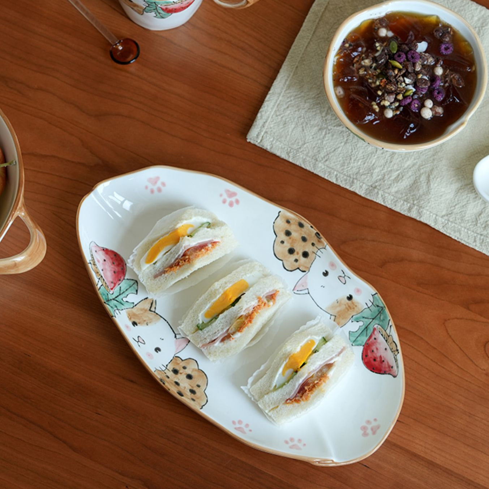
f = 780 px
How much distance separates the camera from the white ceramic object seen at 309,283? Seen from the camera, the white ceramic object seen at 309,283 lies at a depth of 622mm.
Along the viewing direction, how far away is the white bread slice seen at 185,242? The camera sees the white bread slice seen at 185,242 at a depth of 605mm.
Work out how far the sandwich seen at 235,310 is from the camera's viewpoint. The camera sees the sandwich seen at 235,310 at a depth of 609mm.
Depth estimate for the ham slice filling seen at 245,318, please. Along the camera's viewing axis, the ham slice filling seen at 245,318 is 607mm out.
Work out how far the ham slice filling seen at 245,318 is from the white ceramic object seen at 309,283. The 3D distance between the ham slice filling seen at 245,318 and the white ceramic object seen at 309,283 comes to 60mm.
